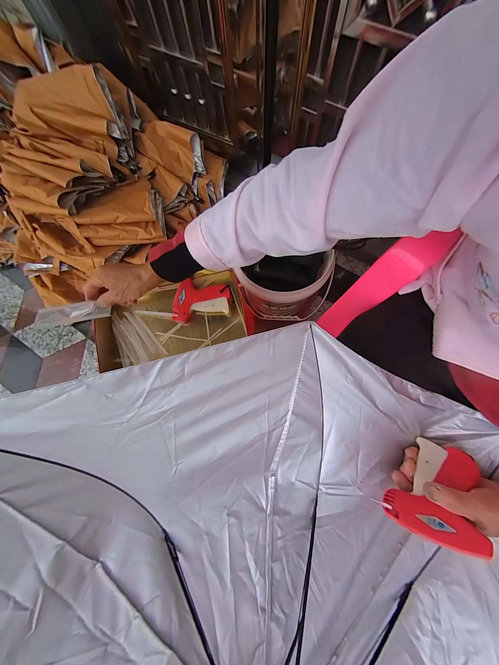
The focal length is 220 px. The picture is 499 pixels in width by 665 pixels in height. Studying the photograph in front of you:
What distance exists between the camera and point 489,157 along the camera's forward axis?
0.112 meters

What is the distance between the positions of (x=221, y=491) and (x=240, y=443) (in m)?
0.073

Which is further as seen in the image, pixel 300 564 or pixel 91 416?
pixel 300 564

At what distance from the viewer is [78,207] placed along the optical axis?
583 millimetres

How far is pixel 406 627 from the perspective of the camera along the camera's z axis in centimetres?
28.4

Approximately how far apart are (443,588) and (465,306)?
371mm

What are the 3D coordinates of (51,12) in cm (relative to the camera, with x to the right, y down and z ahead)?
(-52.4, -84.8, 57.3)

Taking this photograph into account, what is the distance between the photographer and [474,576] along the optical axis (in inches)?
11.05

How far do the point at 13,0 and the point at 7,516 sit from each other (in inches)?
46.68

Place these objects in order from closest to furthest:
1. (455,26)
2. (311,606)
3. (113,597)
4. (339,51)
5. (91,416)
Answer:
(455,26)
(91,416)
(113,597)
(311,606)
(339,51)

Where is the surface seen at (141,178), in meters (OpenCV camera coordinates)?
(-0.342, -0.485, 0.684)

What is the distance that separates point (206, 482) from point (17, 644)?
0.608ft

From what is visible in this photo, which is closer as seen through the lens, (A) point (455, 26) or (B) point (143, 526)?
(A) point (455, 26)

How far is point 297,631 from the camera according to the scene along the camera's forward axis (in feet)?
0.835

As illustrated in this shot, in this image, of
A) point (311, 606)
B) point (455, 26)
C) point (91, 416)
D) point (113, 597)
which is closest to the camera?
point (455, 26)

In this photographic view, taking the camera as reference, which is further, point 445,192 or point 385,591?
point 385,591

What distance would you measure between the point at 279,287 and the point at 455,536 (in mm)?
516

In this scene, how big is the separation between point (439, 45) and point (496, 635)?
1.869 ft

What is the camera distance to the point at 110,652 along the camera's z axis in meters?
0.214

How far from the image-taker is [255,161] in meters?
0.869

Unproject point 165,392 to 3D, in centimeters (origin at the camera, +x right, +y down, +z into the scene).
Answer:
(-8.6, 6.1, 22.1)

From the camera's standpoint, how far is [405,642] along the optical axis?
28.0 centimetres

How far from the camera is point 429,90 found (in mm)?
128
